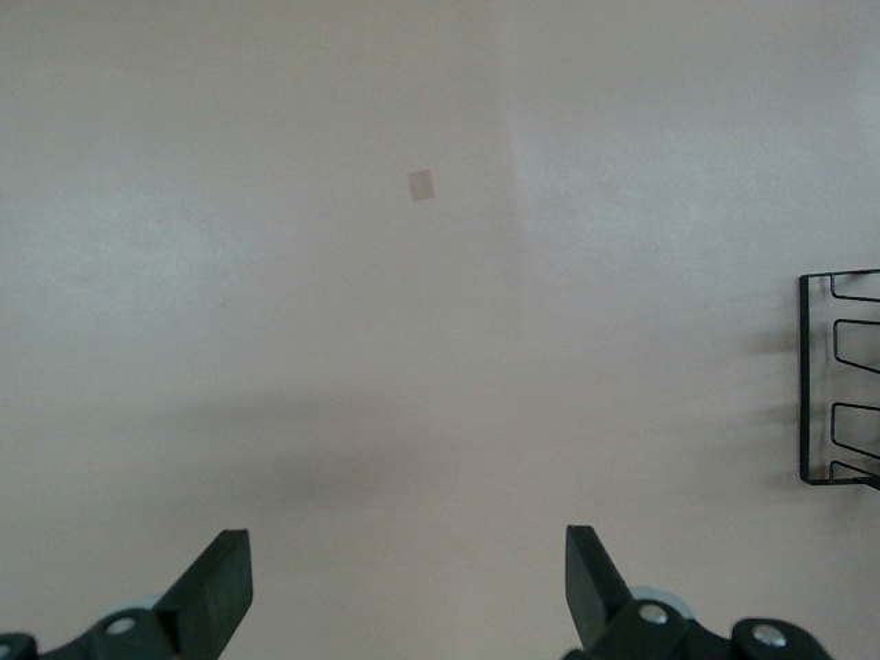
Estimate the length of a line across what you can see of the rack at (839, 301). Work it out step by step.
Actual size ≈ 22.9 cm
Edge pixels: (839, 271), (839, 484)
Size in the image = 484 − 271 = 213 px
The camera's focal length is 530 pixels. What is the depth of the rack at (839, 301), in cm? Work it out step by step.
Distance from the camera = focal length × actual size / size in the image = 530 × 22.9 / 213 = 57.0 cm
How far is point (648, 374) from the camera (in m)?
0.572
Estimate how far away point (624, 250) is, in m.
0.562
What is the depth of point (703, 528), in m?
0.584
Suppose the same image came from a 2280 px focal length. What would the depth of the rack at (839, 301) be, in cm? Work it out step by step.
Distance from the camera = focal length × actual size / size in the image = 2280 × 22.9 / 213 = 245.1 cm
